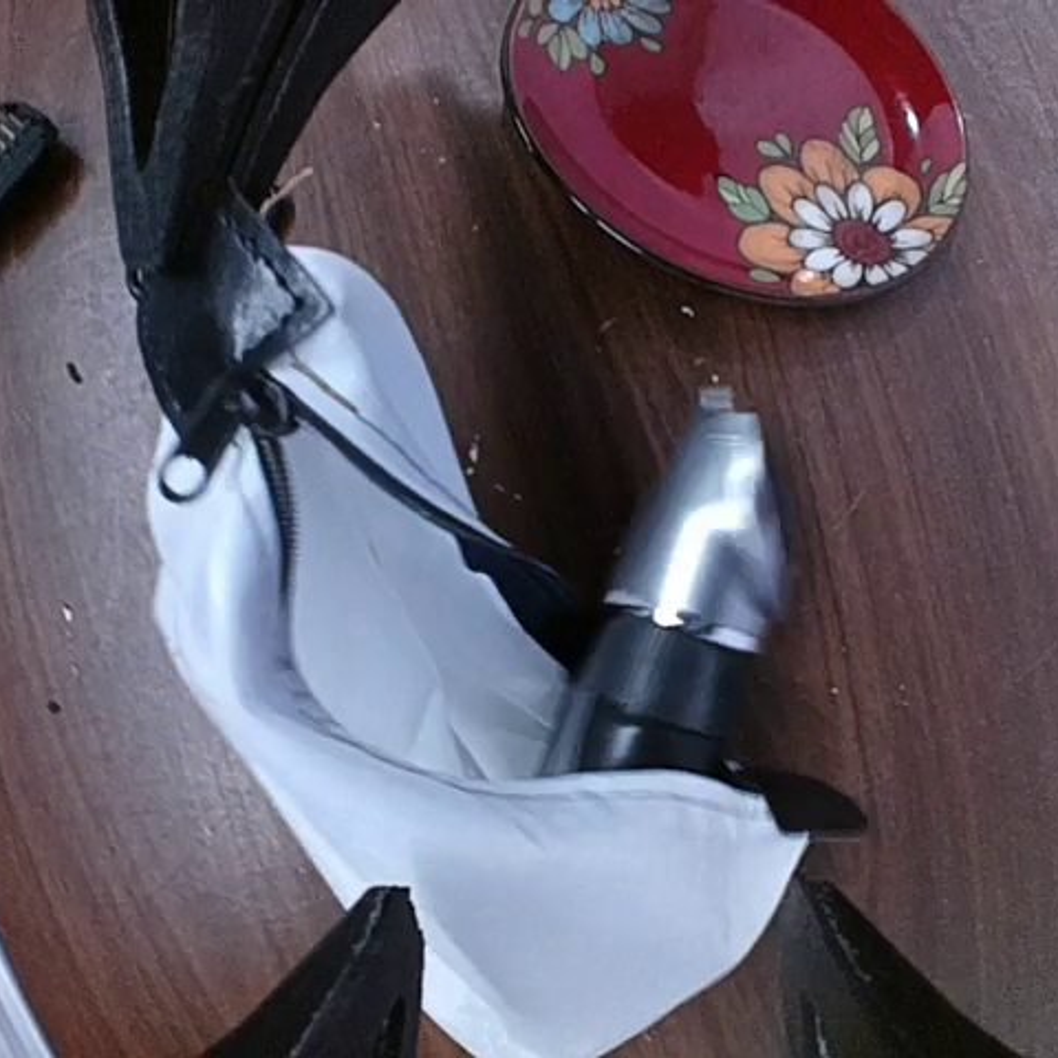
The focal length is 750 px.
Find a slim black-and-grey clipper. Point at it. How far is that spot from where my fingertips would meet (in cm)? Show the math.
Where the fingertips would meet: at (600, 924), depth ≈ 9.2 cm
Slim black-and-grey clipper: at (684, 585), depth ≈ 16.6 cm
Ahead = object depth - fingertip depth = 16.6 - 9.2 = 7.4 cm
Right of the fingertips ≈ 2.0 cm
Down from the fingertips ≈ -4.1 cm
Distance = √(ahead² + right² + down²) = √(7.4² + 2.0² + (-4.1)²) = 8.7 cm
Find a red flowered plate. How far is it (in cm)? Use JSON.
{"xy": [743, 124], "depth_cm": 21.4}
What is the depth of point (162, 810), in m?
0.181
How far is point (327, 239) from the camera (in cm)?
20.1
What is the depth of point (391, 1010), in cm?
8.2
